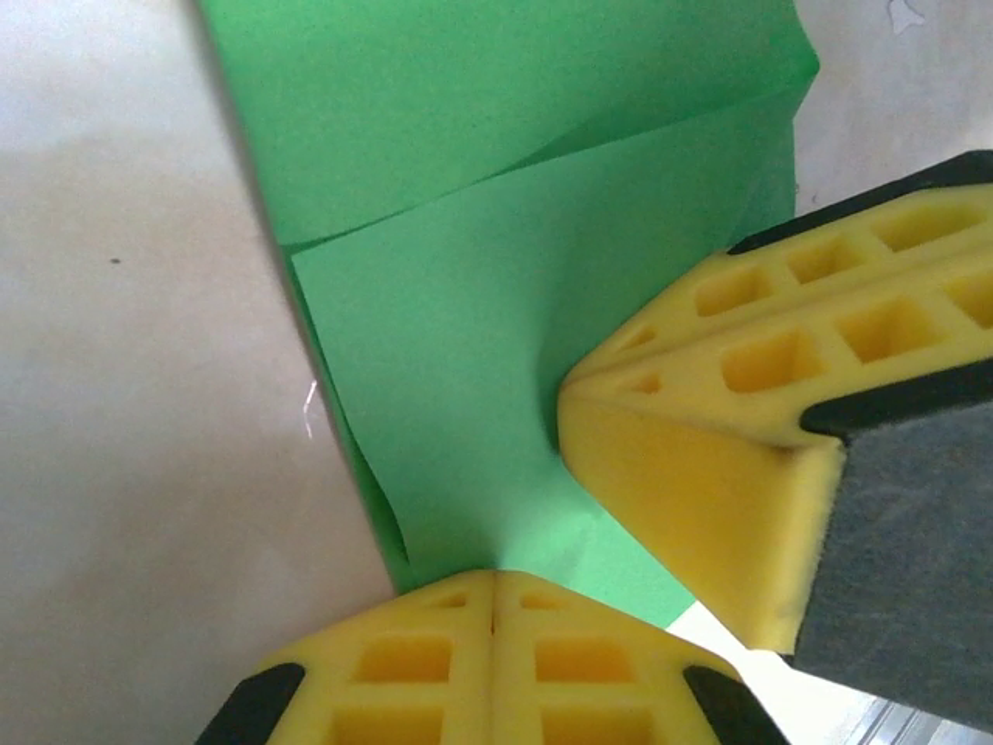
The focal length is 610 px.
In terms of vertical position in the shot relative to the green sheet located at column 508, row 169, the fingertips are further down.
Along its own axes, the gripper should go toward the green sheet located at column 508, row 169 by 0.2 cm to the right and 6.1 cm up.
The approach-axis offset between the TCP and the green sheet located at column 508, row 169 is 1.4 cm.
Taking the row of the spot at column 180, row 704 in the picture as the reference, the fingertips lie above it.
